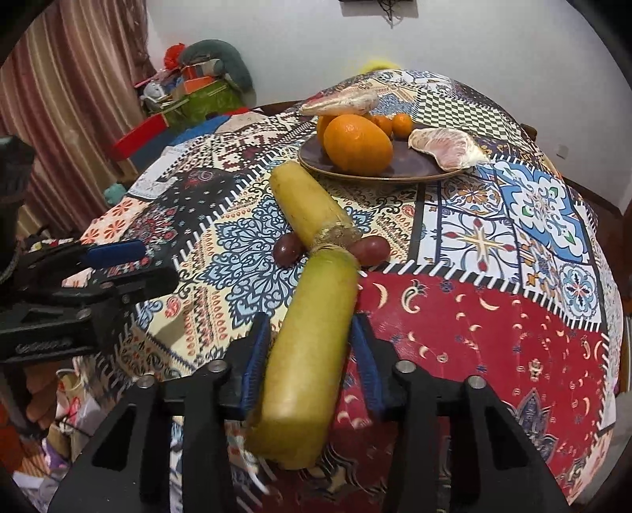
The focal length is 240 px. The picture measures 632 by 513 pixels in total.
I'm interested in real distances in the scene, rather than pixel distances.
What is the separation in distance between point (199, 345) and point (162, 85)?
2002 millimetres

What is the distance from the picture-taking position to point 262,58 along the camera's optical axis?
1.17m

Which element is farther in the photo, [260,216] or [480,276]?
[260,216]

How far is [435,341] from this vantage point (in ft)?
0.37

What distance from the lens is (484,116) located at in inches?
13.82

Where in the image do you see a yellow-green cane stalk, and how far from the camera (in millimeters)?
[312, 347], 95 millimeters

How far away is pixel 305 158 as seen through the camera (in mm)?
249

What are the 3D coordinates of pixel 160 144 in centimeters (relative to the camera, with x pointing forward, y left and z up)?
(87.8, 68.5, 53.9)

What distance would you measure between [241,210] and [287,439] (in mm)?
195

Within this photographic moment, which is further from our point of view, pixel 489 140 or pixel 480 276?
pixel 489 140

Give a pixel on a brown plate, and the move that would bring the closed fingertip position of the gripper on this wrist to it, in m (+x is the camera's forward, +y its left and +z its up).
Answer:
[407, 166], offset (0.092, -0.099, 0.134)

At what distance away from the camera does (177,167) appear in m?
0.36

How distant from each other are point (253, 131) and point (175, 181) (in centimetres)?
13.7

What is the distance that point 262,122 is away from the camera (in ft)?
1.13

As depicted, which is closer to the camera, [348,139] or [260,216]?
[348,139]

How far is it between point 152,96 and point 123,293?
76.78 inches

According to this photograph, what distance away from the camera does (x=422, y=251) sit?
0.502ft

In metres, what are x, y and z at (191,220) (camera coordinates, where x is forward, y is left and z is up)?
(0.211, 0.111, 0.039)

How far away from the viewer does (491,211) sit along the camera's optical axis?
16.4cm
